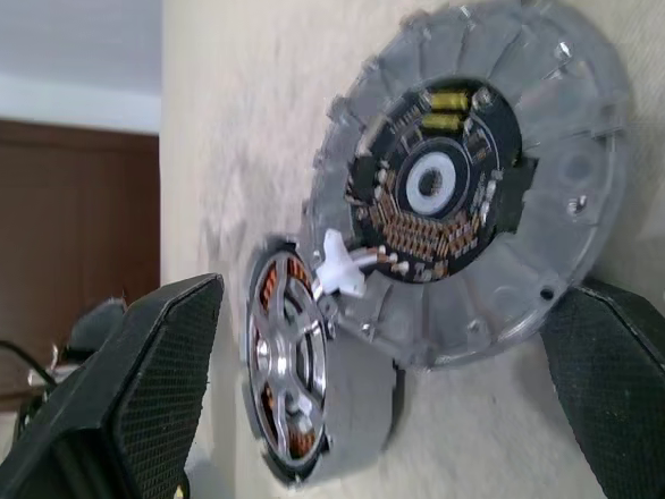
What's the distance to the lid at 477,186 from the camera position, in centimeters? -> 10.2cm.
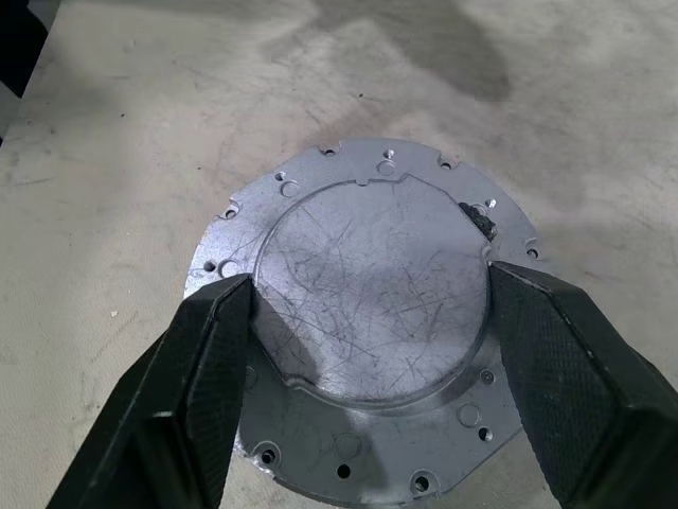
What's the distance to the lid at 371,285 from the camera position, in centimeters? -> 10.1cm.
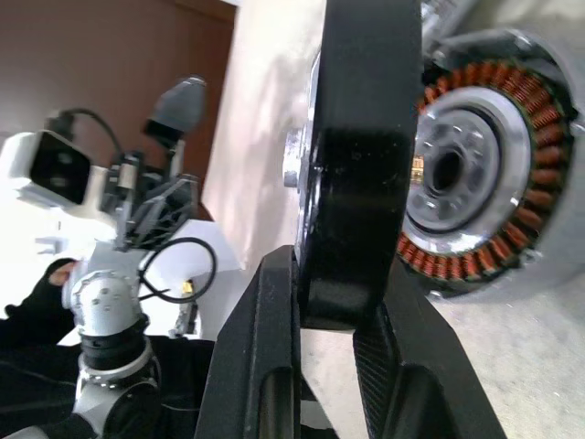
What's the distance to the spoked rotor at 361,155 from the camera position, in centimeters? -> 5.6cm.
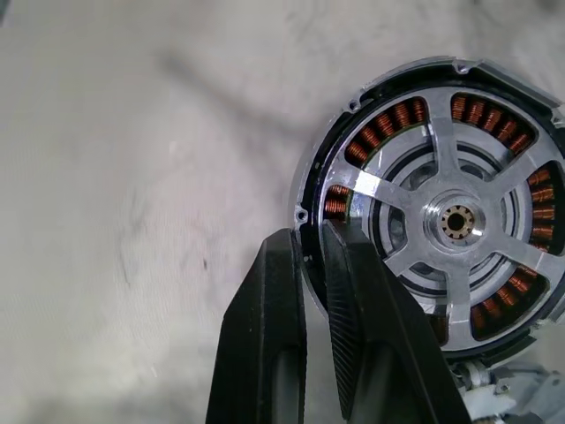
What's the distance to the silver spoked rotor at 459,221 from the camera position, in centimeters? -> 10.0cm.
